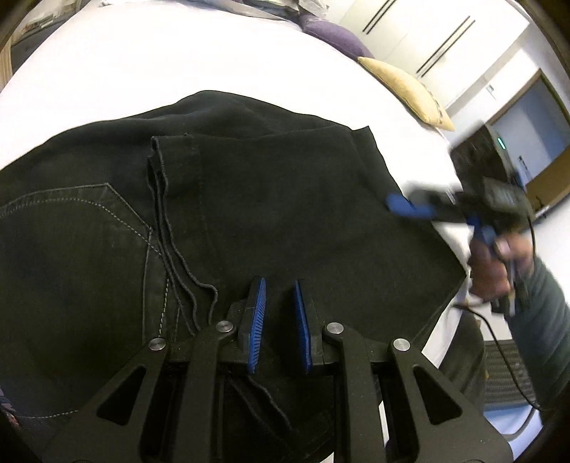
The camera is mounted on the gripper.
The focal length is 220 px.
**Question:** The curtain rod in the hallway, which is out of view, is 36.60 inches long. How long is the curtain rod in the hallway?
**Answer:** The curtain rod in the hallway is 36.60 inches long.

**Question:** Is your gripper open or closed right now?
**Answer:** Slightly open

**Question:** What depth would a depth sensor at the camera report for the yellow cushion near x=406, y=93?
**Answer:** 0.532 m.

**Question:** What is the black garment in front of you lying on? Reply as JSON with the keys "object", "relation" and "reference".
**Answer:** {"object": "black garment", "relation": "on", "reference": "white bed"}

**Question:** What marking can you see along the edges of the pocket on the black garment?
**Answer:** Lines of stitching run along the edges of the pocket.

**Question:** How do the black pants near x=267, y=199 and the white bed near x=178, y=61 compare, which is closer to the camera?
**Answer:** The black pants.

